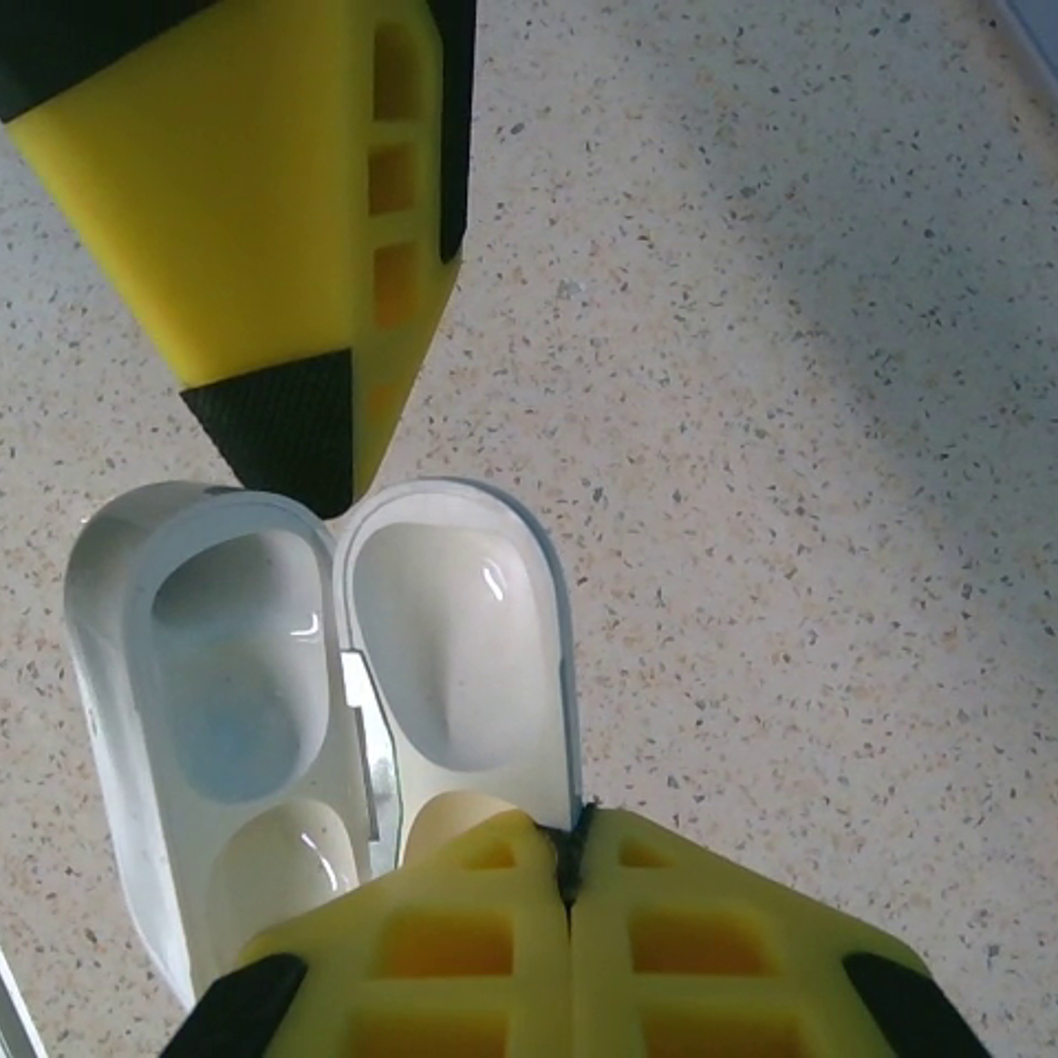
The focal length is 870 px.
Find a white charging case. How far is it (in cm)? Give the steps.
Location: (298, 688)
Edge pixels: (95, 760), (569, 658)
Size in the image = √((569 - 95)² + (760 - 658)²) = 485 px
Real size ≈ 4.4 cm
Distance = focal length × real size / size in the image = 870 × 4.4 / 485 = 7.9 cm
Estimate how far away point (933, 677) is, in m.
0.276
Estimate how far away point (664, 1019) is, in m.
0.057
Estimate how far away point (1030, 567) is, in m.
0.277
